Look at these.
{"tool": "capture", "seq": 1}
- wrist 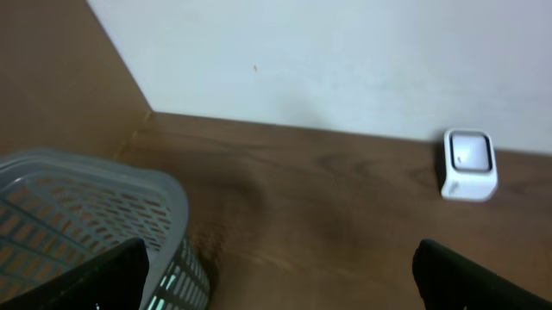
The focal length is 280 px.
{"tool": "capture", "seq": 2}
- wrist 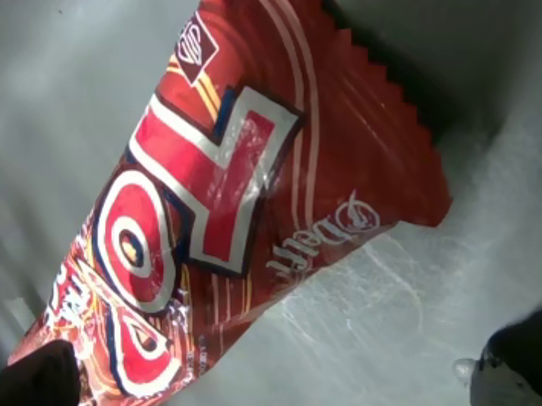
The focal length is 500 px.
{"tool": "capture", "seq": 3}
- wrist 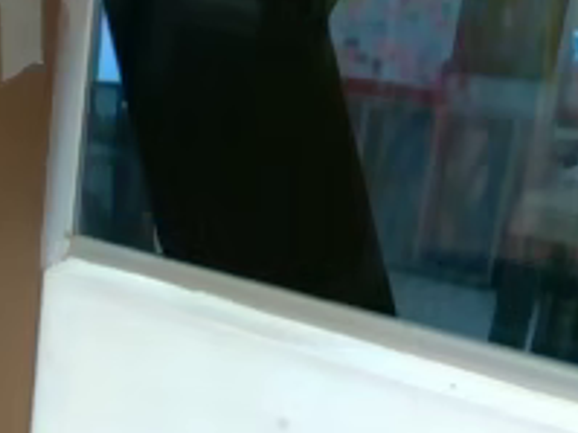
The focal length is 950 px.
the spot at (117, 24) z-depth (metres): 0.811
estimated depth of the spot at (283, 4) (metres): 0.746
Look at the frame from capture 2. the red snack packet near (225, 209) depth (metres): 0.078
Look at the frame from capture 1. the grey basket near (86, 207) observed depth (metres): 0.433
